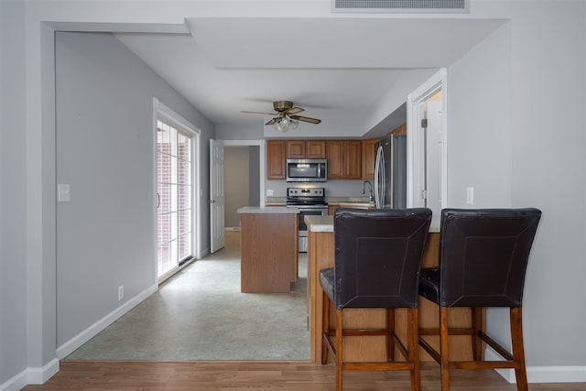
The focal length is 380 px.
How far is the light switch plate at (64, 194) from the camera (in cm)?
241.6
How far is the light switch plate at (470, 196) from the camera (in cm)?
246.5
